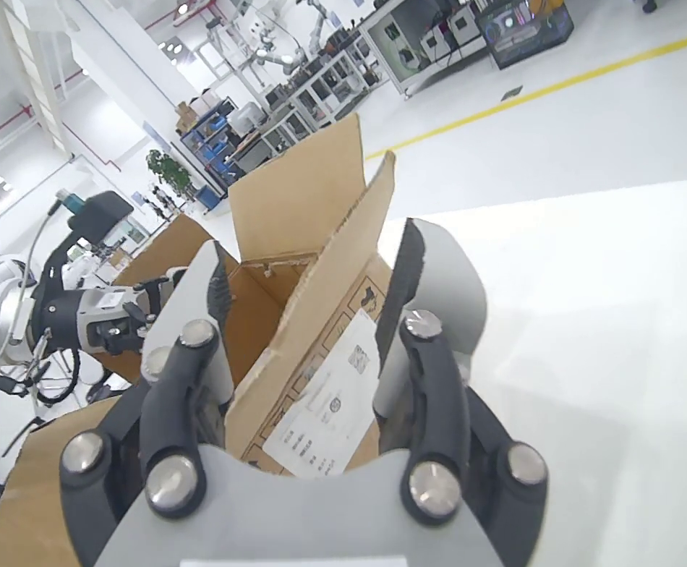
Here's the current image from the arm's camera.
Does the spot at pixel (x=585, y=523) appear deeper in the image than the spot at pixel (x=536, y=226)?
no
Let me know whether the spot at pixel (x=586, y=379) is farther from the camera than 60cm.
no
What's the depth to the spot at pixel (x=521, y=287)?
38.5cm
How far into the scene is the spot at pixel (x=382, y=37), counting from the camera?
323.6cm
